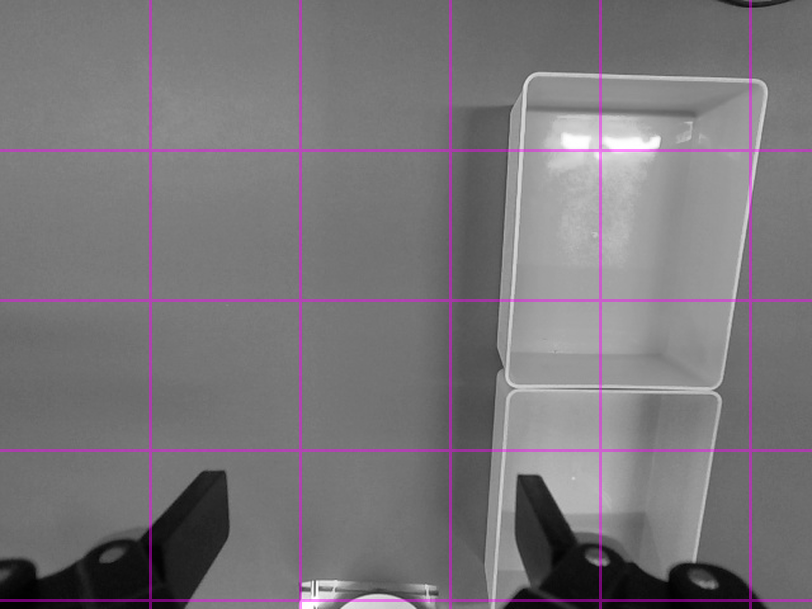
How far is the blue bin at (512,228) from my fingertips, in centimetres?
40.6 centimeters
